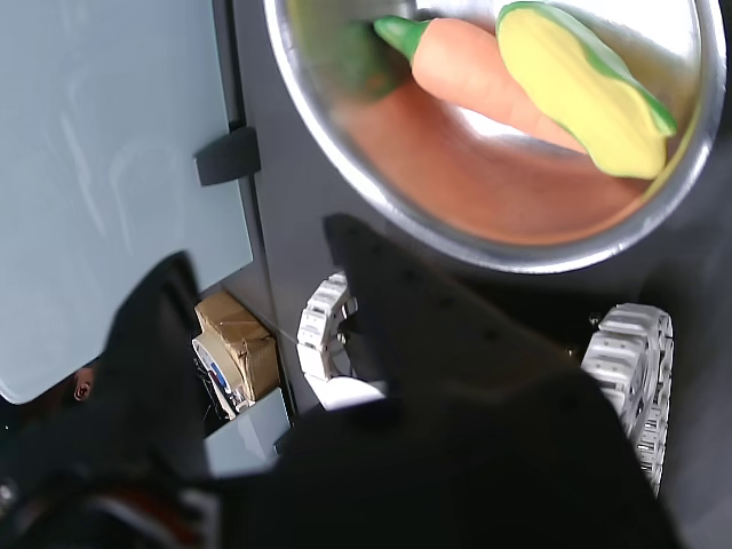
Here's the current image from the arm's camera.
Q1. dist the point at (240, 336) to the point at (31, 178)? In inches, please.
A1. Around 15.4 inches, point to point.

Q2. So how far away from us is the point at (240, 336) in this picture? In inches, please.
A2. Around 26.8 inches.

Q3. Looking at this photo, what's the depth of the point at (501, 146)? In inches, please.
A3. Around 10.6 inches.

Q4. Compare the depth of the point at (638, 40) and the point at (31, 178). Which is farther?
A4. That's the point at (31, 178).

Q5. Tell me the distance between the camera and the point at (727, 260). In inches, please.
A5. Close to 8.2 inches.

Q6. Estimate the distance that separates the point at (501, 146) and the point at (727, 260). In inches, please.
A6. It's about 6.1 inches.

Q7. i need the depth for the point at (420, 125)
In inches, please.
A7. The depth is 10.8 inches.

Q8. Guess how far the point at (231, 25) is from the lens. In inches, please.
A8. I'd say 16.2 inches.

